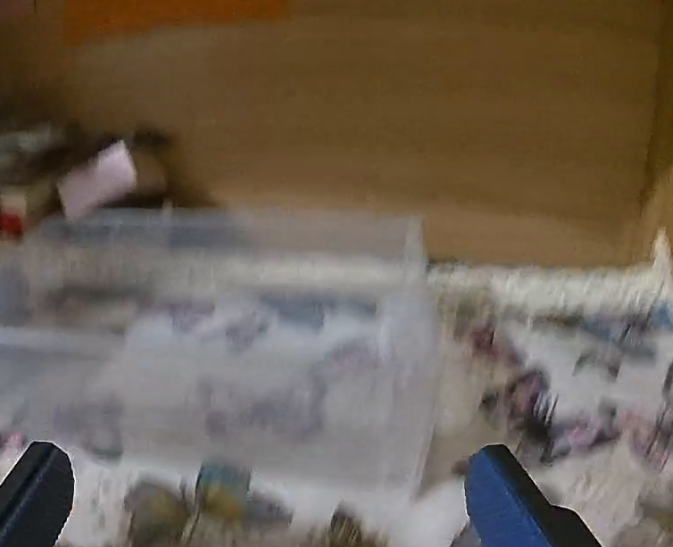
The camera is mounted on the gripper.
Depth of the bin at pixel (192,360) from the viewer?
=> 0.221 m
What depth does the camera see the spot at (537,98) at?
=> 0.426 m
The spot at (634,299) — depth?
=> 0.387 m
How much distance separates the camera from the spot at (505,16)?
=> 0.399 m
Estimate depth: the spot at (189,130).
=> 0.464 m
